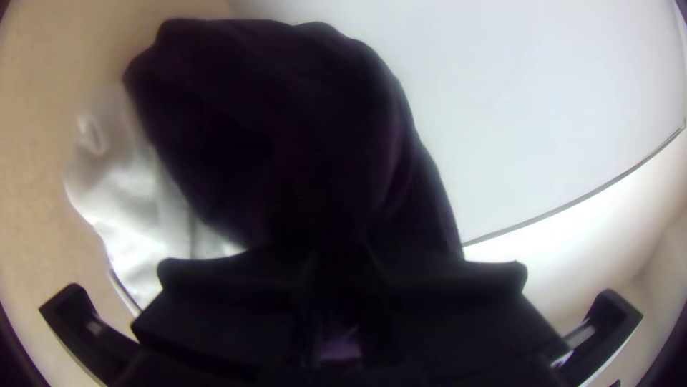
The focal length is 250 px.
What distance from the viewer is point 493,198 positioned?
509 mm

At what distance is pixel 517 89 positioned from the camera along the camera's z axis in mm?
374

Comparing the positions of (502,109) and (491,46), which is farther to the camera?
(502,109)

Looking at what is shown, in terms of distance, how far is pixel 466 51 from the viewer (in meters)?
0.372

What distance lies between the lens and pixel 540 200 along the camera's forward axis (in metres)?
0.472

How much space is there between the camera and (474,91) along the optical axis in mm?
406

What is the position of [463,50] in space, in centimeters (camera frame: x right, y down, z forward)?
(21.5, -20.5, 37.3)

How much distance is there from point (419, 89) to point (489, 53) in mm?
158

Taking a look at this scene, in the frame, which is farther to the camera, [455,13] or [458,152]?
[458,152]

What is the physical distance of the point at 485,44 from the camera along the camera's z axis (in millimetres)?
353

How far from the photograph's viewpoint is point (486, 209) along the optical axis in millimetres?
530

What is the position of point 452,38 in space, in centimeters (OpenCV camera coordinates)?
(19.3, -22.5, 36.7)

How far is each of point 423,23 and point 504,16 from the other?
158 mm

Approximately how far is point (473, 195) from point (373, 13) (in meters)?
0.448

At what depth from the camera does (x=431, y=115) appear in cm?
45.6

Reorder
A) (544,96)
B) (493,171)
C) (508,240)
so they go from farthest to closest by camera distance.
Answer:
(508,240)
(493,171)
(544,96)

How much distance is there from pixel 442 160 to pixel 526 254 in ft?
1.480

